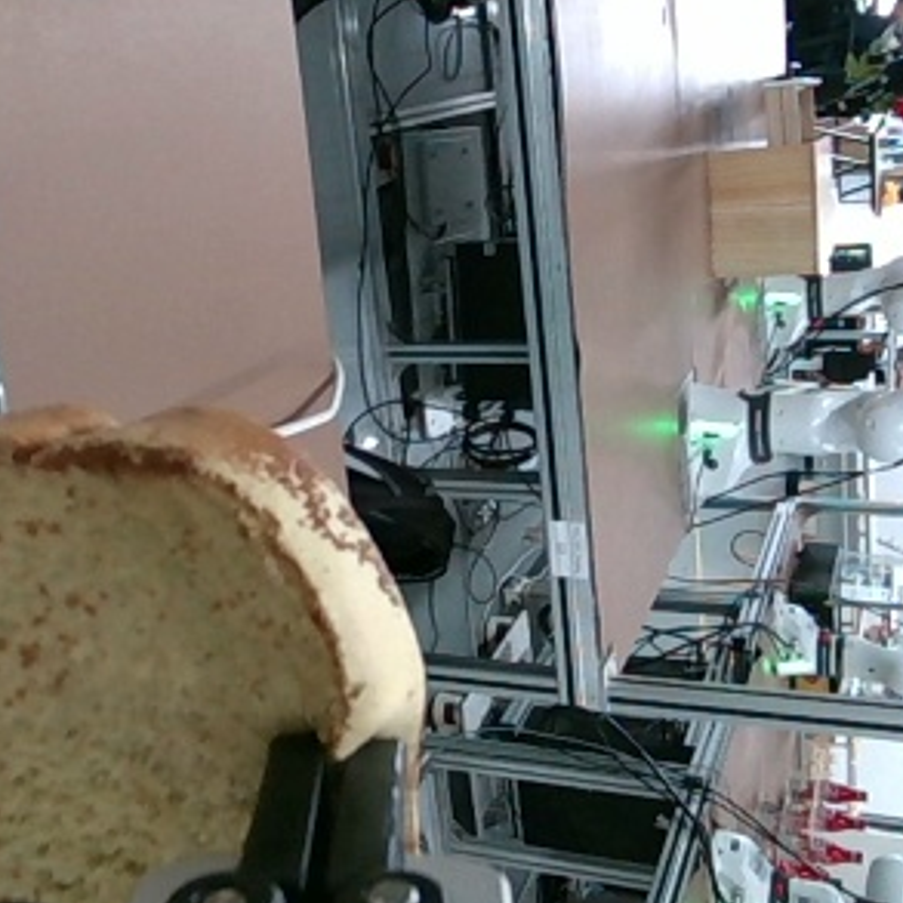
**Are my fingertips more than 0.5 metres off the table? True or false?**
false

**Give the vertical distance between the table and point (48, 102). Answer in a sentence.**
Relative to the table, the height of point (48, 102) is 0.000 metres.

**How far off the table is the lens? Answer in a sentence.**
The lens's height over the table is 0.426 metres.

